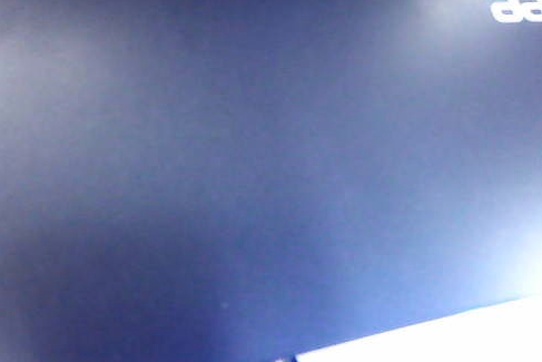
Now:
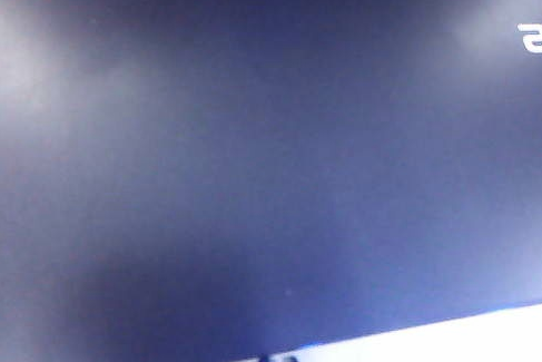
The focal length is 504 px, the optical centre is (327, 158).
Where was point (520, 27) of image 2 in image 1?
out of view
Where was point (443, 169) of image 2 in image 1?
[412, 156]
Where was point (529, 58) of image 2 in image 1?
[498, 28]
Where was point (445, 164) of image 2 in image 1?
[414, 150]
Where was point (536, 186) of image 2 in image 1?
[514, 170]
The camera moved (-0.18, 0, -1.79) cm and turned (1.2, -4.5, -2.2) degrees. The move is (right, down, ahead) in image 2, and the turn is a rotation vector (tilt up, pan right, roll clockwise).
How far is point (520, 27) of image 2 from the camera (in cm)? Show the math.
Match in image 1: out of view, so can't triangulate
Depth by eye: about 15.3 cm
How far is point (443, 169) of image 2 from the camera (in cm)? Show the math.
Match in image 1: (412, 156)
Lens distortion: small
Without the rotation = (412, 156) rotated by (-1.2, 4.5, 2.2) degrees = (453, 171)
Shift in x = 453 - 443 = 10 px
Pixels from centre = 453 - 327 = 126 px
Depth = (focal length * move right - pixels from centre * move ahead) / shift = (504 * (-0.18) - 126 * (-1.79)) / 10 = (-90.72 - (-225.54)) / 10 = 134.82 / 10 = 13.5 cm
